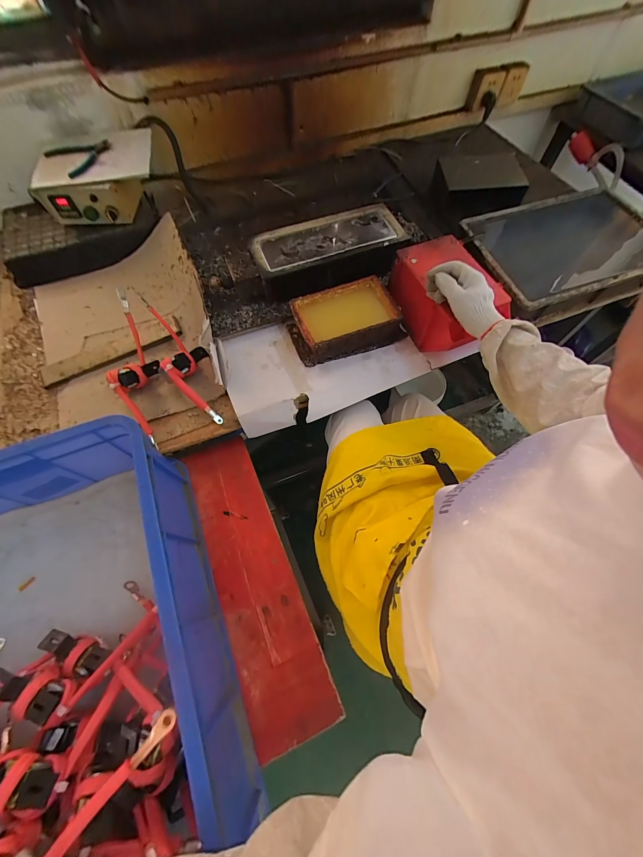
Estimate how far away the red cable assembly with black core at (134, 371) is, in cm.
62.6
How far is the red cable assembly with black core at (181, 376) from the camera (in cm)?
64.9
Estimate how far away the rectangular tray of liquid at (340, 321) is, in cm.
66.6
